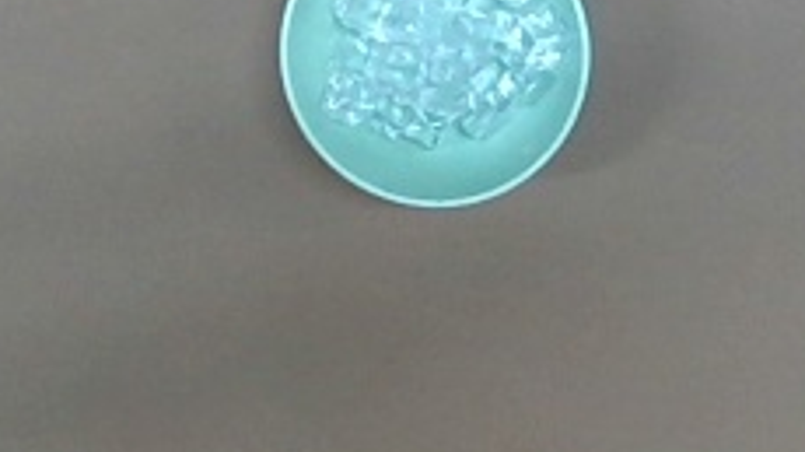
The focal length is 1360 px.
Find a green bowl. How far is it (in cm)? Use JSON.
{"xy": [456, 173], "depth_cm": 61.3}
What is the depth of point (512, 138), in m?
0.611
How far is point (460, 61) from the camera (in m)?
0.611
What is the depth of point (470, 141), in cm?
61.6
